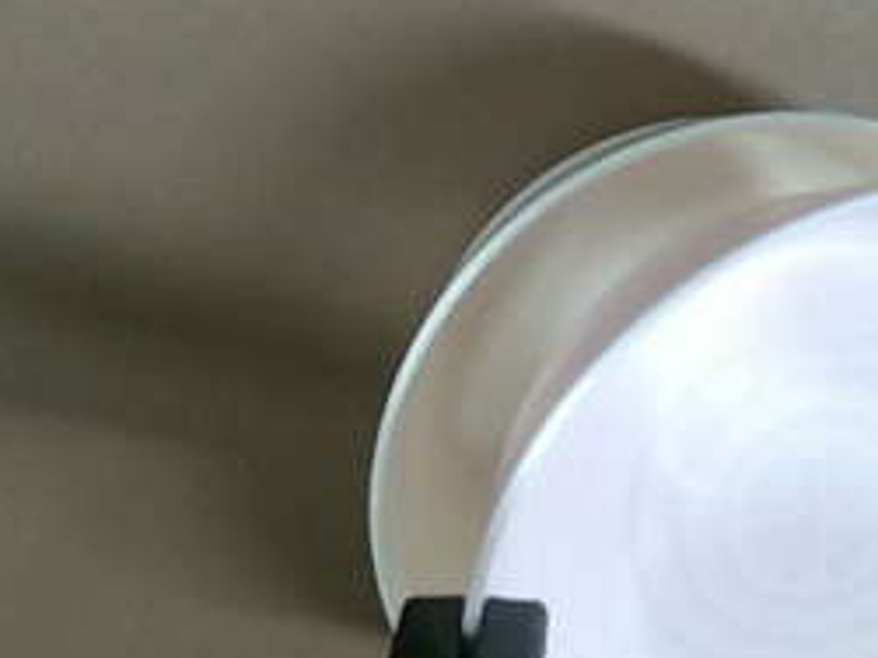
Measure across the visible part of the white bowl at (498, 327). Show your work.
True size ~ 10.1 cm
Edges: (367, 488), (839, 115)
Size in the image = sqrt((839 - 367)**2 + (488 - 115)**2) = 602 px
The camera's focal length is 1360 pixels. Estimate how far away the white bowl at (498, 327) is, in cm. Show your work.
Distance from the camera = focal length * true size / size in the image = 1360 * 10.1 / 602 = 22.8 cm
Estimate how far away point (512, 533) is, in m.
0.194
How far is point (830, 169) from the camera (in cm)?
22.6
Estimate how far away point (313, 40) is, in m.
0.216
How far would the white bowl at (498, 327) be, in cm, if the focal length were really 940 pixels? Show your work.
Distance from the camera = focal length * true size / size in the image = 940 * 10.1 / 602 = 15.8 cm
